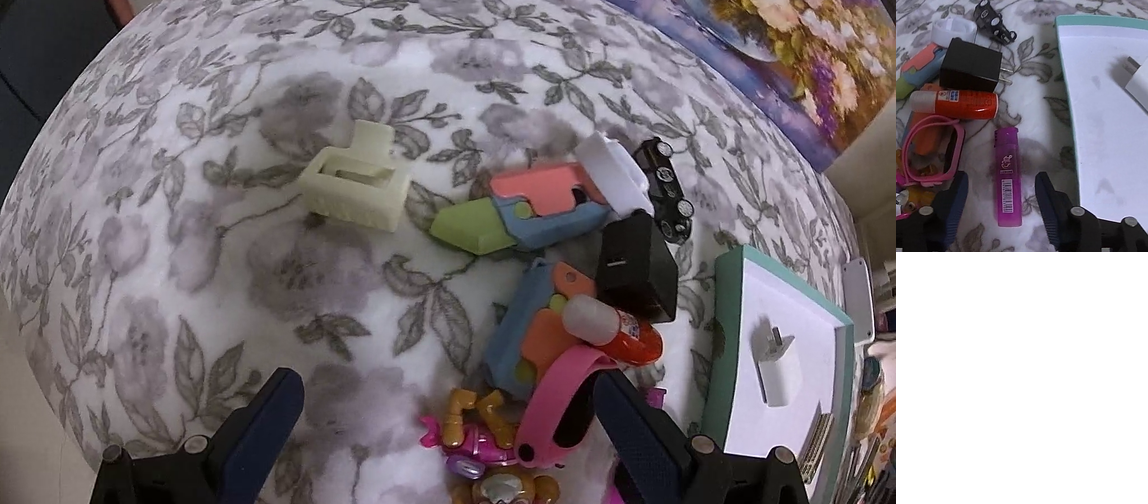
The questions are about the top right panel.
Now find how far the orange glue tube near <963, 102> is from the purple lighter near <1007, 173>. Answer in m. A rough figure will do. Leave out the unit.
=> 0.07
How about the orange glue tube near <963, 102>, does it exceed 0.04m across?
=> No.
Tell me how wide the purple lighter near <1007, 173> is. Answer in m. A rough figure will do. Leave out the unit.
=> 0.02
